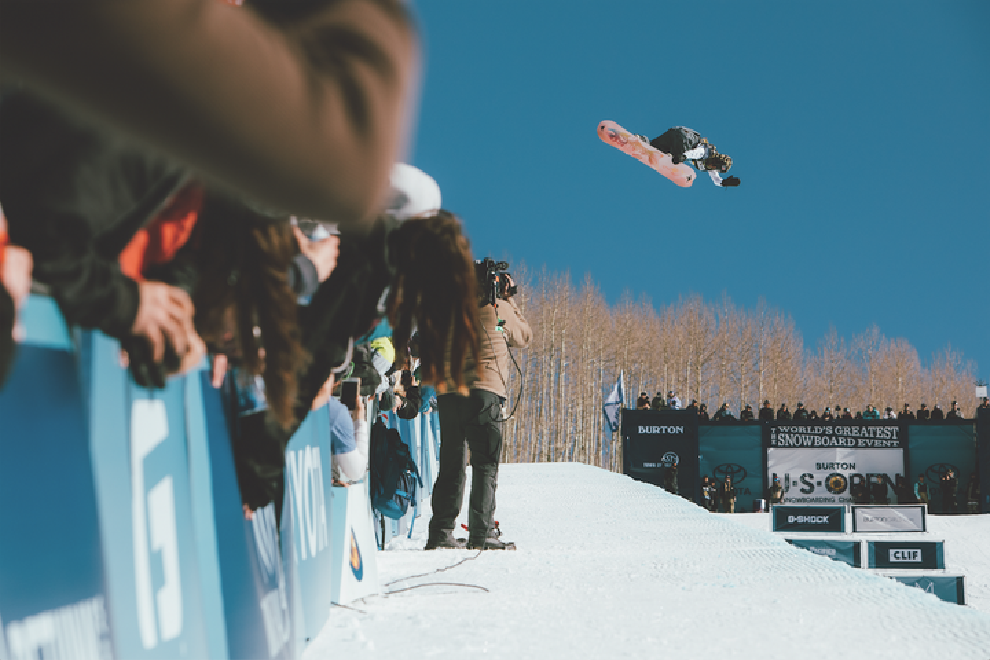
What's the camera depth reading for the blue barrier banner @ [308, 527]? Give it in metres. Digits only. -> 4.96
